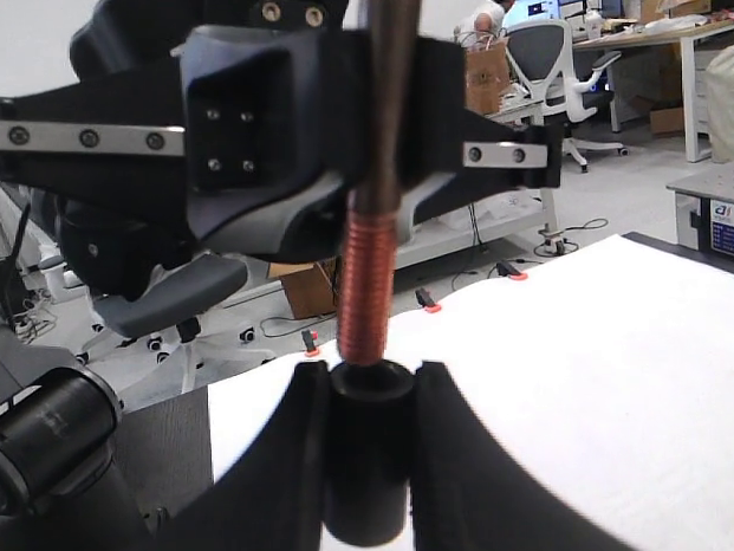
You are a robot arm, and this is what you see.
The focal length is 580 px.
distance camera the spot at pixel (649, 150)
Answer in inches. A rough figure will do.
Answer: I'd say 142 in.
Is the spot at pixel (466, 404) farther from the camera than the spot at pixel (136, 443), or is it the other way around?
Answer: The spot at pixel (136, 443) is further.
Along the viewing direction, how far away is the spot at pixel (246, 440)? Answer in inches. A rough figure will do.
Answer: It's 23 in away.
